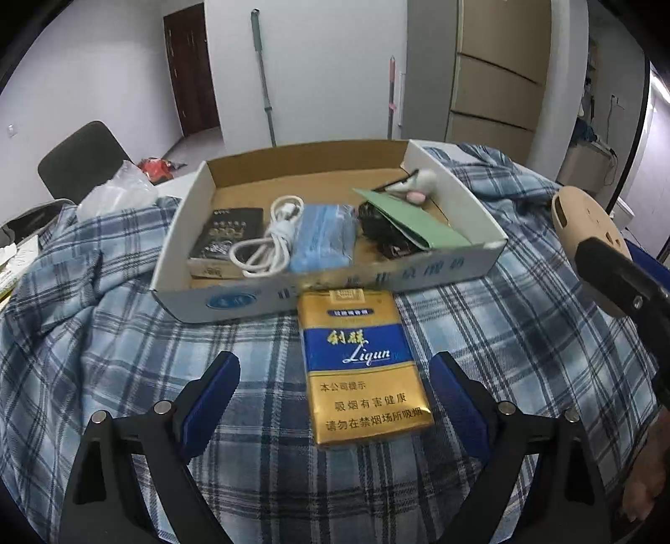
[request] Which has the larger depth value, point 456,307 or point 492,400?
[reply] point 456,307
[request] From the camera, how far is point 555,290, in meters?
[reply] 0.163 meters
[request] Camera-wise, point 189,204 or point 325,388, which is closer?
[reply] point 325,388
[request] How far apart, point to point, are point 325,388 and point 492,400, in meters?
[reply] 0.069 meters
